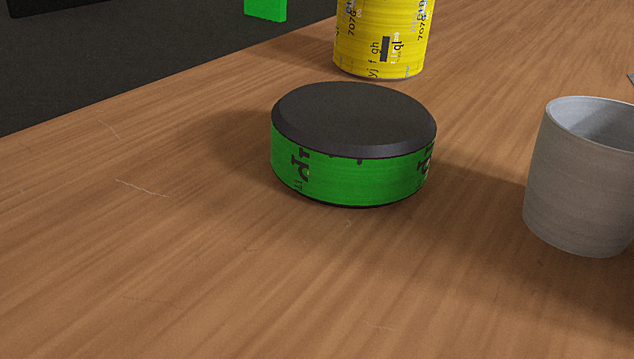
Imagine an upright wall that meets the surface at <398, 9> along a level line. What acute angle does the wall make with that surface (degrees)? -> 0
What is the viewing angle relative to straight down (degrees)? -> 57
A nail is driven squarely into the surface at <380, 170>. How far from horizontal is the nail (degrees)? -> 0
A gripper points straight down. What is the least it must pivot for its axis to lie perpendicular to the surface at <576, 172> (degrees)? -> 87
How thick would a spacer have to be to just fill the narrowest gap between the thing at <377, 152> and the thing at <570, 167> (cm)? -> 4.5
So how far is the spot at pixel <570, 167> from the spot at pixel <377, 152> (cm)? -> 7.9
